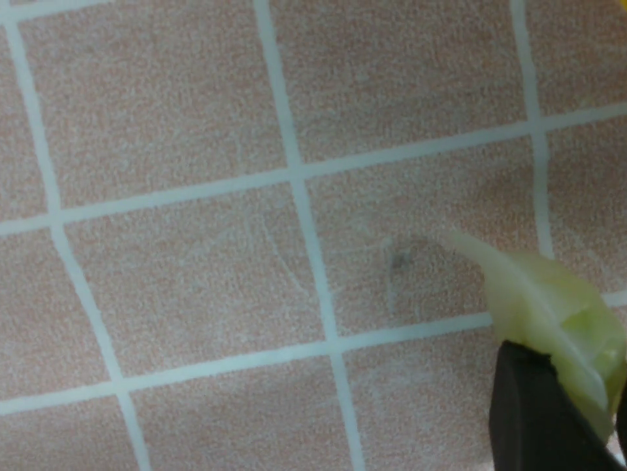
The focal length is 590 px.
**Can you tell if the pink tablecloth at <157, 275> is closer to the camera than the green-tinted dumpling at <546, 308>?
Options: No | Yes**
No

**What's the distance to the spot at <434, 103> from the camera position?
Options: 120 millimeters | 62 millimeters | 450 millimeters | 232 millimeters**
120 millimeters

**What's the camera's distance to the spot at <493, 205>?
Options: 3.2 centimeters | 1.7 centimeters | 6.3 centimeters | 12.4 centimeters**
12.4 centimeters

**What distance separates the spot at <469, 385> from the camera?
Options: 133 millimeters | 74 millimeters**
133 millimeters

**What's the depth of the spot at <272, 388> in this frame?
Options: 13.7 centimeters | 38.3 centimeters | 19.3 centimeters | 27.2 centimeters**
13.7 centimeters

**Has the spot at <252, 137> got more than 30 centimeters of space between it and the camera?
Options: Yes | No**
No

